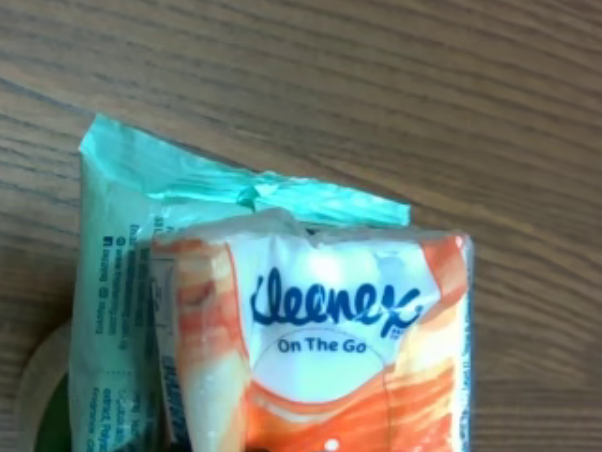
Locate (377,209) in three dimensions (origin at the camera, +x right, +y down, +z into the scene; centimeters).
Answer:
(1.5, -0.3, 12.7)

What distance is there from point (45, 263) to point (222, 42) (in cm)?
10.4

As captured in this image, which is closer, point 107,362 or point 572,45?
point 107,362

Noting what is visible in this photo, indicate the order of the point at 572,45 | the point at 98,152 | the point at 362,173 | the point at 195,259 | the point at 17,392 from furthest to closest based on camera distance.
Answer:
1. the point at 572,45
2. the point at 362,173
3. the point at 17,392
4. the point at 98,152
5. the point at 195,259

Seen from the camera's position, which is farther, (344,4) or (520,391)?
(520,391)

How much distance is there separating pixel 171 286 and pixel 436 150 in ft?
0.68

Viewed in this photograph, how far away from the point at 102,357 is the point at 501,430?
0.23 meters

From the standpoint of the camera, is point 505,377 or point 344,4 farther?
point 505,377

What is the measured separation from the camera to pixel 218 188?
0.376 feet

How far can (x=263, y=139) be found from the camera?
23.3 cm

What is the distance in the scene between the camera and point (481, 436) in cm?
27.4

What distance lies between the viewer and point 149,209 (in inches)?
3.98

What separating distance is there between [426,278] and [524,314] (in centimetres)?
21.8

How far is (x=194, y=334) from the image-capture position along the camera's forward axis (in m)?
0.08

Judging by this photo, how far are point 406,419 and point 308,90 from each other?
0.17 m

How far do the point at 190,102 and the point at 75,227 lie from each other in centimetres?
6.2

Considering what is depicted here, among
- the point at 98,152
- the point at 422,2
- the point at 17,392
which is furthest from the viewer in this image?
the point at 422,2

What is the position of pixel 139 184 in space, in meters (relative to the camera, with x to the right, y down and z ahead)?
(-0.029, -0.007, 0.106)

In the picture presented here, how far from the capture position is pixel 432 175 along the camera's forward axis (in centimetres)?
27.2

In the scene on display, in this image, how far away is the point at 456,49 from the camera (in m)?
0.28

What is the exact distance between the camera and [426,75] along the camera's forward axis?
275 millimetres

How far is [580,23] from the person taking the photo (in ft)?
1.08

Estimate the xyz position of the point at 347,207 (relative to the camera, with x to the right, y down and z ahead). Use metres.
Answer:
(0.009, -0.004, 0.124)
